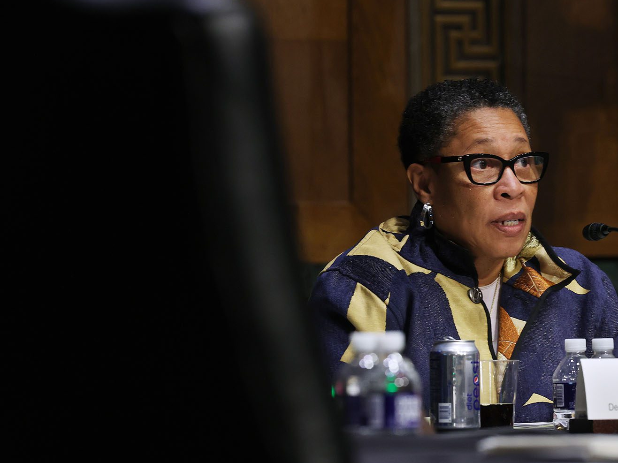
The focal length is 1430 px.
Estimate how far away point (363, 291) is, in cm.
240.6
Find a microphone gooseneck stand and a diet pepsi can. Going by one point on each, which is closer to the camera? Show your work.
Microphone gooseneck stand: pixel (604, 233), depth ≈ 215.5 cm
Diet pepsi can: pixel (454, 385), depth ≈ 177.5 cm
Compare the depths: 177.5 < 215.5
Closer: diet pepsi can
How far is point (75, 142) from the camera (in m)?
1.103
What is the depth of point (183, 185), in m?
1.099
